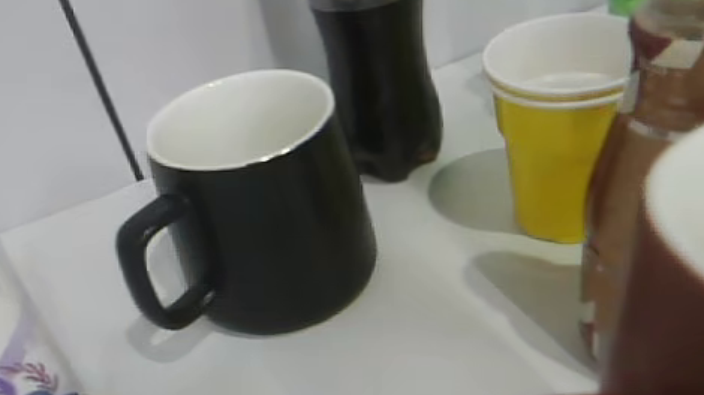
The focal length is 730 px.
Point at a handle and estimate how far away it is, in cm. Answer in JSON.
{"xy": [168, 208], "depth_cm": 28.3}
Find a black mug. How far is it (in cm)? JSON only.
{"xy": [261, 201], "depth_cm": 28.3}
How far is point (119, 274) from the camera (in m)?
0.380
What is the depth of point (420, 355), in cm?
30.4
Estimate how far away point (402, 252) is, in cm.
35.7
